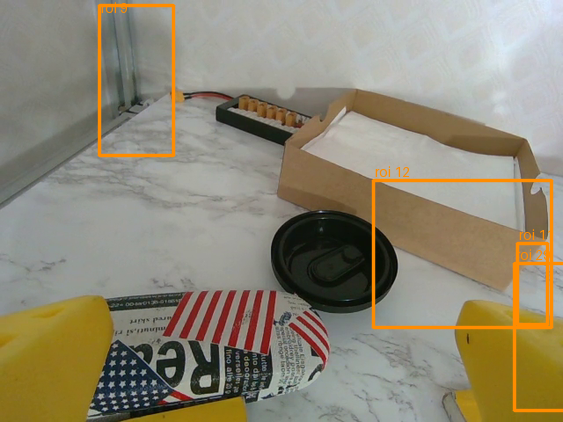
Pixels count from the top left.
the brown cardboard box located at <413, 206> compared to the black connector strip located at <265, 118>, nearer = the brown cardboard box
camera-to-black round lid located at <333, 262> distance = 9.9 inches
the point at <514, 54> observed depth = 15.4 inches
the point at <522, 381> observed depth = 2.8 inches
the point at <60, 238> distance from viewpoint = 9.9 inches
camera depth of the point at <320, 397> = 7.4 inches
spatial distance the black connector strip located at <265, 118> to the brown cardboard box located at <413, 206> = 9.4 inches
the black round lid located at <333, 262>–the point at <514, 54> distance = 13.6 inches
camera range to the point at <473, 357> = 3.4 inches
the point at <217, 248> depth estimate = 10.5 inches
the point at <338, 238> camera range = 10.7 inches
